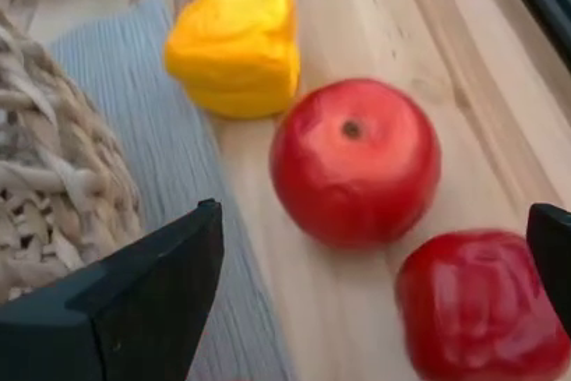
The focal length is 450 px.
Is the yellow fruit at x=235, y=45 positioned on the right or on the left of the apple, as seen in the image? left
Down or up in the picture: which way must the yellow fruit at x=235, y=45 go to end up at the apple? down
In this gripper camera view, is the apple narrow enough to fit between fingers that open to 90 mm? Yep
